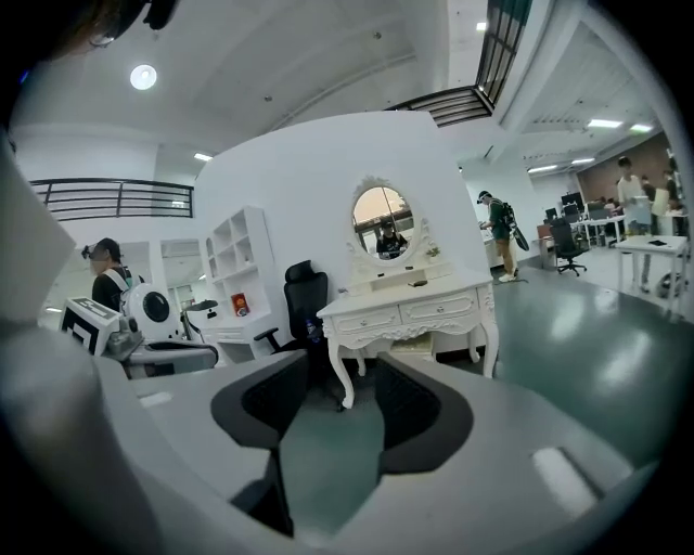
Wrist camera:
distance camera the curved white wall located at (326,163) It's roughly 1.3 meters from the lens.
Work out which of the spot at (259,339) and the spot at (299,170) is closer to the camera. That would be the spot at (259,339).
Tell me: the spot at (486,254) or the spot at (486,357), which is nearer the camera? The spot at (486,357) is nearer the lens.
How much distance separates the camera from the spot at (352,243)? Depth: 1.3 meters.
